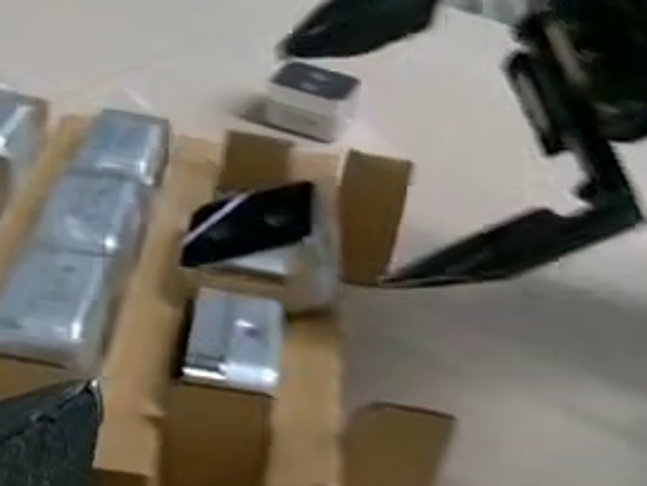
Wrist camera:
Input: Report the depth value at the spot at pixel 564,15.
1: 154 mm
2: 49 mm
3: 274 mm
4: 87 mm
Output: 3: 274 mm
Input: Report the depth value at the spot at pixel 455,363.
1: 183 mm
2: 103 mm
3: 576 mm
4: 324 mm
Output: 4: 324 mm
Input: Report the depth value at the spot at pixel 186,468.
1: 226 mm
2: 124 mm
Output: 1: 226 mm
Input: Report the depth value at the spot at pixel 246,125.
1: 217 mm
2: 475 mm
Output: 2: 475 mm
